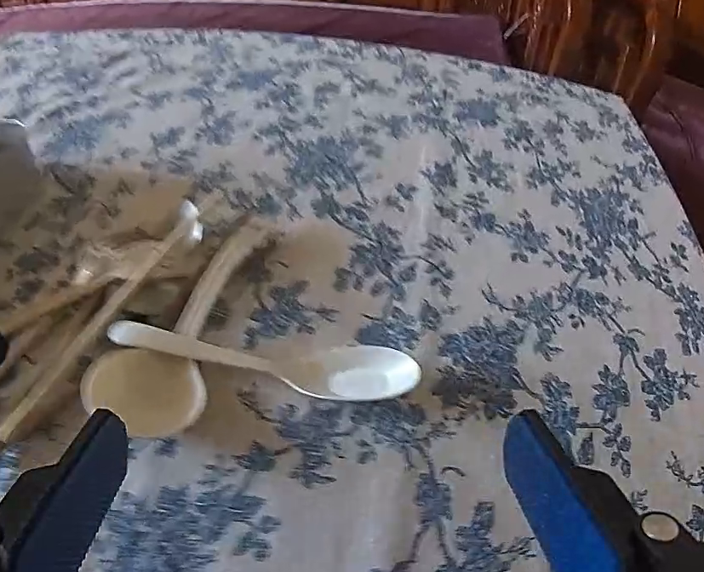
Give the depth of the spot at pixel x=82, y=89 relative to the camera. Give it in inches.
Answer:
19.4 in
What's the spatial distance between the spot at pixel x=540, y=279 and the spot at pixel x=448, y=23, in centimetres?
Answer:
90.7 cm
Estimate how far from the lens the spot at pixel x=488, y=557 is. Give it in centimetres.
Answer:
20.2 cm
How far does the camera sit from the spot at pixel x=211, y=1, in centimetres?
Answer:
110.4 cm
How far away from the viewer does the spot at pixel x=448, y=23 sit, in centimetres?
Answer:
103.1 cm
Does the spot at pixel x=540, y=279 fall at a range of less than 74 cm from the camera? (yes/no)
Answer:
Yes
